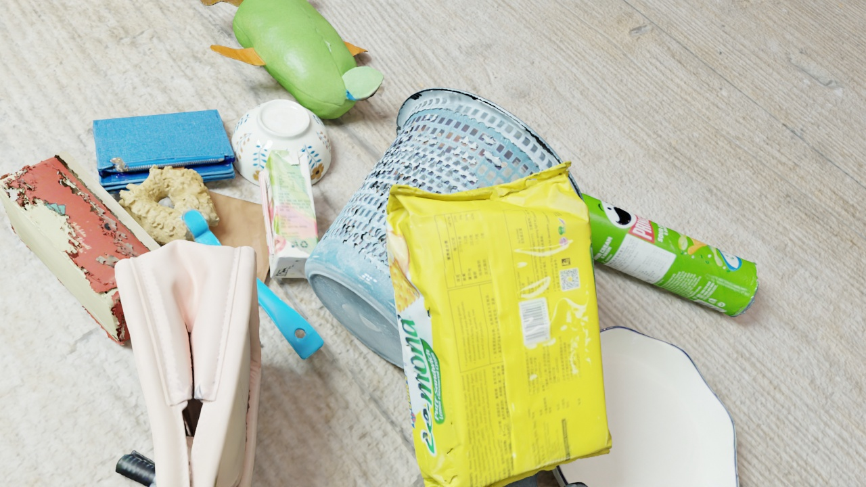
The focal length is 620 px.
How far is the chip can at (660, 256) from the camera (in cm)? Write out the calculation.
Edges: (591, 227), (755, 295)
Actual size across the line of sight ≈ 20.6 cm
Size in pixels = sqrt((755 - 591)^2 + (295 - 227)^2) = 178 px
Depth = focal length * actual size / size in pixels = 620 * 20.6 / 178 = 71.8 cm
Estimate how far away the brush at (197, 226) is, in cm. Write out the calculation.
Edges: (148, 175), (320, 347)
Actual size across the line of sight ≈ 22.7 cm
Size in pixels = sqrt((320 - 148)^2 + (347 - 175)^2) = 243 px
Depth = focal length * actual size / size in pixels = 620 * 22.7 / 243 = 57.9 cm
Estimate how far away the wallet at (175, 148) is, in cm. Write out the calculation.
Edges: (96, 156), (230, 142)
Actual size across the line of sight ≈ 14.4 cm
Size in pixels = sqrt((230 - 96)^2 + (156 - 142)^2) = 135 px
Depth = focal length * actual size / size in pixels = 620 * 14.4 / 135 = 66.1 cm
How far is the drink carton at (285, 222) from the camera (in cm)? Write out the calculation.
Edges: (281, 150), (297, 278)
Actual size across the line of sight ≈ 13.0 cm
Size in pixels = sqrt((297 - 281)^2 + (278 - 150)^2) = 129 px
Depth = focal length * actual size / size in pixels = 620 * 13.0 / 129 = 62.5 cm
